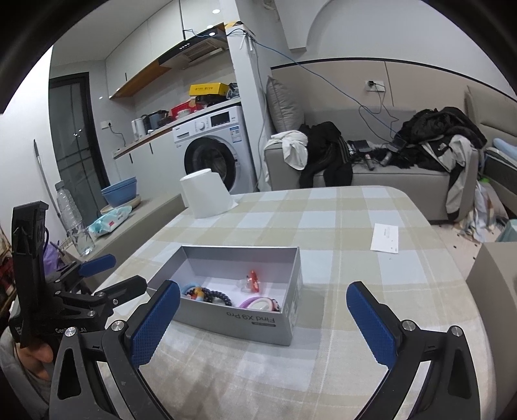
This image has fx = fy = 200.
Dragging both straight at the camera, does the toilet paper roll located at [207, 196] reach it before the white paper card located at [385, 241]?
no
Would it be a mistake to describe the white paper card located at [385, 241] as being to the left of the toilet paper roll located at [207, 196] in this photo?
yes
If you nudge a selection box from the toilet paper roll located at [207, 196] to the white paper card located at [385, 241] on this image using arrow keys, do you press right or left?
right
